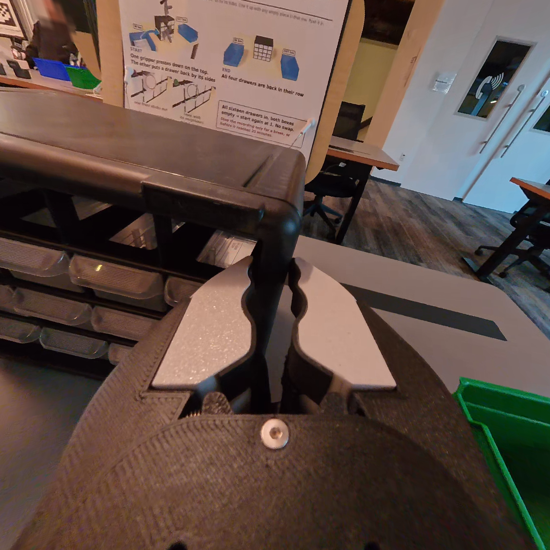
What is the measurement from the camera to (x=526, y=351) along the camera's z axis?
379mm

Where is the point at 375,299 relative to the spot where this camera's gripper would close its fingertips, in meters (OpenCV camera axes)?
(0.181, 0.052, 0.270)

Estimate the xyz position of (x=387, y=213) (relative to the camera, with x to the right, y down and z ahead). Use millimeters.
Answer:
(1450, -796, 2976)

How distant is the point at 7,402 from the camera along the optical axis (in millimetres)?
203

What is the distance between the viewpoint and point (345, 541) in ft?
0.12

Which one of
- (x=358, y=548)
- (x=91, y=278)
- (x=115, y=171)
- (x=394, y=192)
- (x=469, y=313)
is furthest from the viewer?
(x=394, y=192)

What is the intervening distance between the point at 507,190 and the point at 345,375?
5.67 meters

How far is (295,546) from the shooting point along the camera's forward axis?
0.04m

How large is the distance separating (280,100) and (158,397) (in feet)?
1.20

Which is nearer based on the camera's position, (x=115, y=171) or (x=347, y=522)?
(x=347, y=522)

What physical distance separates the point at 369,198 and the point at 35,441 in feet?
12.20

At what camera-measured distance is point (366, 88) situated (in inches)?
184.45

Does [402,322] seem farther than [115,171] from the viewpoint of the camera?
Yes

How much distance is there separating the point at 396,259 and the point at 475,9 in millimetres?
3492

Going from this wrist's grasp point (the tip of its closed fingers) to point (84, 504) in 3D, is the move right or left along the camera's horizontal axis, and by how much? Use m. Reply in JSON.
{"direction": "left", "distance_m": 0.033}

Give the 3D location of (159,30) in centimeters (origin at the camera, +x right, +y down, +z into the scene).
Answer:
(-14.9, -31.7, 29.9)

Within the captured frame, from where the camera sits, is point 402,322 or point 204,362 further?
point 402,322

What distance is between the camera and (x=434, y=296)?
45.5 cm

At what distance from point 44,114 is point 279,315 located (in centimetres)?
29.7

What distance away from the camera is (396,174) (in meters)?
4.08

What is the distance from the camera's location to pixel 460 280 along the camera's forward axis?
0.53m

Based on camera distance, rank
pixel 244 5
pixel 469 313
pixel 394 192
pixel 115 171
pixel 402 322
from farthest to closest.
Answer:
pixel 394 192 > pixel 469 313 > pixel 402 322 > pixel 244 5 > pixel 115 171

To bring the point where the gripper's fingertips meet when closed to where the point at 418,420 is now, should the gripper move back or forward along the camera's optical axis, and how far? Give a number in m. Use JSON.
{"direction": "back", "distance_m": 0.088}

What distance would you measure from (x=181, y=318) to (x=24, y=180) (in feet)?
0.33

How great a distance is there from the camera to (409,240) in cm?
244.7

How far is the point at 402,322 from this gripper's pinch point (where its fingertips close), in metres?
0.33

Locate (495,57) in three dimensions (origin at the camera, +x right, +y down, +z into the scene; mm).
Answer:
(2896, -2859, 3032)
